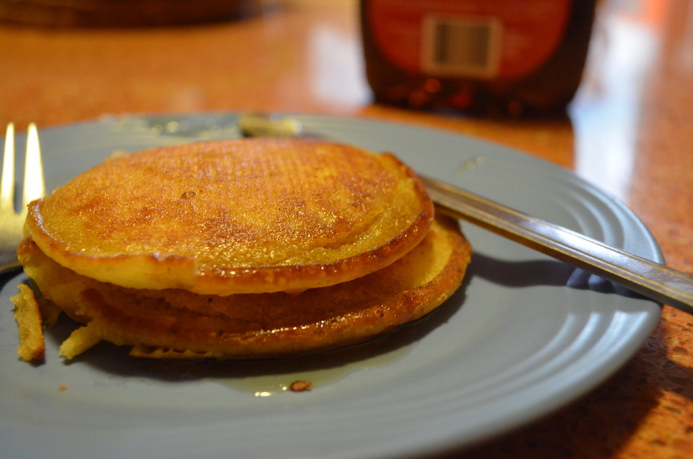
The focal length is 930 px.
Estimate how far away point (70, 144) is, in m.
0.312
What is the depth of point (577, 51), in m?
0.403
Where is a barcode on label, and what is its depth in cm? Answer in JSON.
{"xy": [460, 47], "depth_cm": 41.5}
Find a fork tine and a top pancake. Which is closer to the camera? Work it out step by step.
Fork tine: at (32, 169), depth ≈ 28.8 cm
Top pancake: at (234, 216), depth ≈ 22.7 cm
Comparison: 22.7 < 28.8
Closer to the camera: top pancake
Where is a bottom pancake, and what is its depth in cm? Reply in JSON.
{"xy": [253, 312], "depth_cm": 21.8}
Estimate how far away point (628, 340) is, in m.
0.201
